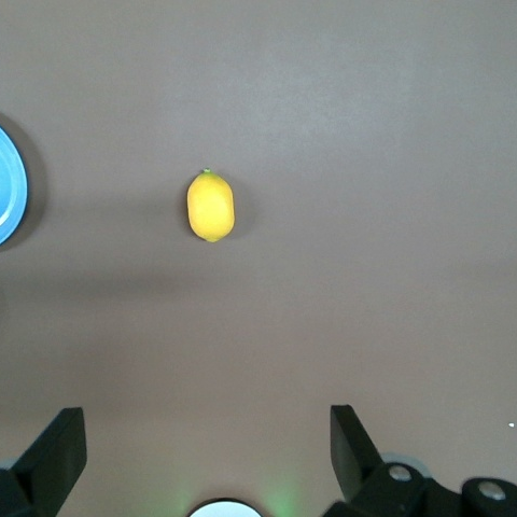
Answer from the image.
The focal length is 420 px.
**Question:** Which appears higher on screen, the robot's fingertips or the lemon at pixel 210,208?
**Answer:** the lemon at pixel 210,208

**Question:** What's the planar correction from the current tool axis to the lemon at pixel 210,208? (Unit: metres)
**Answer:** left 0.017m / up 0.082m

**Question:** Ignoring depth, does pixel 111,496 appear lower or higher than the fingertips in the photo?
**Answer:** lower

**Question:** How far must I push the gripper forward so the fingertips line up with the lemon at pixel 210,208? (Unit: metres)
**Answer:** 0.361m

